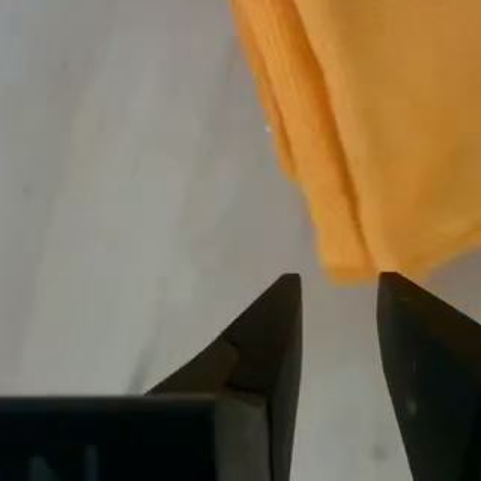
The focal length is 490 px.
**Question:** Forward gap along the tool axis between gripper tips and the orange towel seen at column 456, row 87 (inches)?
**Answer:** 1.7 inches

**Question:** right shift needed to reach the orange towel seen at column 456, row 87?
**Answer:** yes

